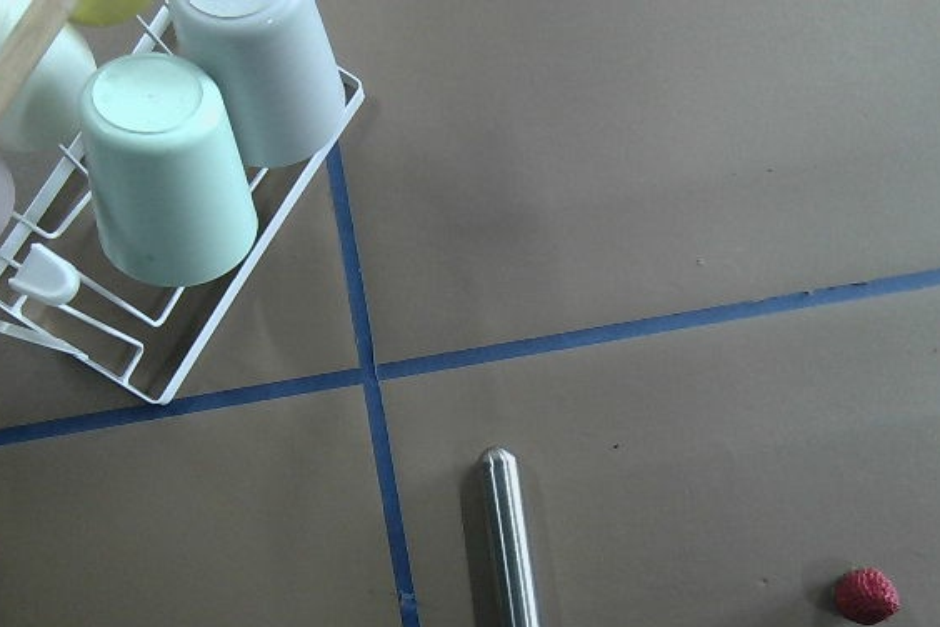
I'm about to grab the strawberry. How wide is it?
about 0.030 m

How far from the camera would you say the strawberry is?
about 0.420 m

